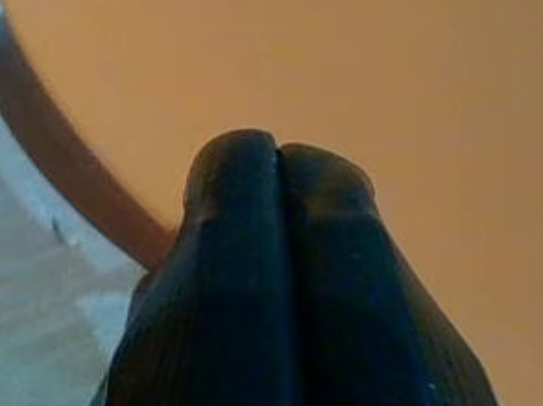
**Could you estimate how far the spot at pixel [431, 334] is from the camera?**
Roughly 68 mm

**Where along the depth axis is the spot at pixel [407, 275], counting from the camera?**
Roughly 74 mm

**How far would I have to move to get from the spot at pixel [407, 275] to the spot at pixel [431, 334] in a straight line?**
Roughly 7 mm

**How much distance separates the camera from the spot at pixel [41, 192]?**
Roughly 163 mm

**Camera-wise, the spot at pixel [17, 368] or the spot at pixel [135, 353], which is closer?**
The spot at pixel [135, 353]

